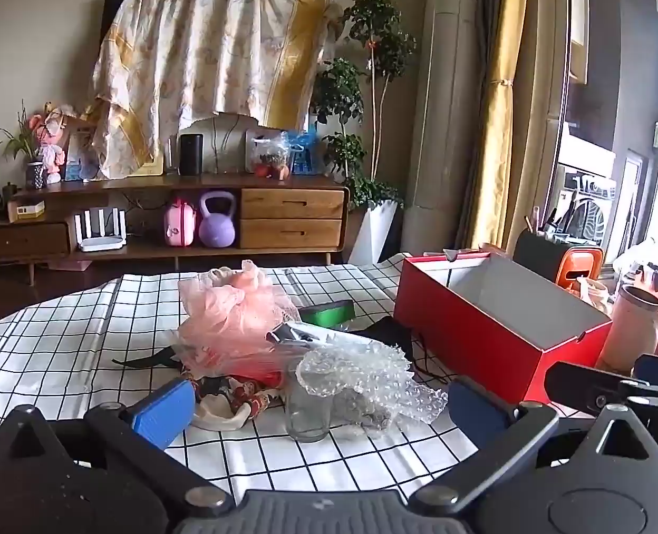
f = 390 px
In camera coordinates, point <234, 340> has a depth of 0.40 metres.
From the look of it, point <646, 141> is 2.14 metres from the camera.
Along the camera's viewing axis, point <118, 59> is 1.50 metres out.
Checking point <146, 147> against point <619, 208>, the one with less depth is point <146, 147>.
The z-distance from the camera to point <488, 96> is 1.71 metres.
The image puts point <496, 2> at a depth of 1.52 metres.
